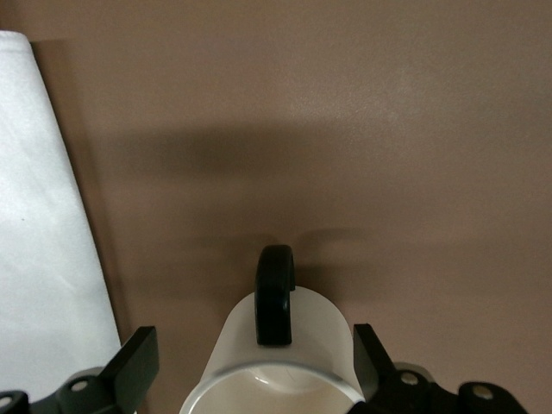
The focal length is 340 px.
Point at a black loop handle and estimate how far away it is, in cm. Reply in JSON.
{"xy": [276, 295], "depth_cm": 14.9}
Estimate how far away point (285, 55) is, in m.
0.191
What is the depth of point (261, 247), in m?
0.218
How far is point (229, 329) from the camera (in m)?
0.184
